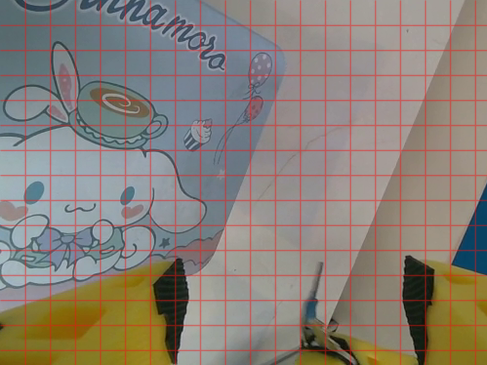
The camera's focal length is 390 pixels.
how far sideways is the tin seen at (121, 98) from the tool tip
left by 2.4 inches
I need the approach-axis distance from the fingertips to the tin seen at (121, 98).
around 2.4 inches
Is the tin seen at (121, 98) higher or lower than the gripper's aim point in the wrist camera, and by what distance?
up by 1.0 inches
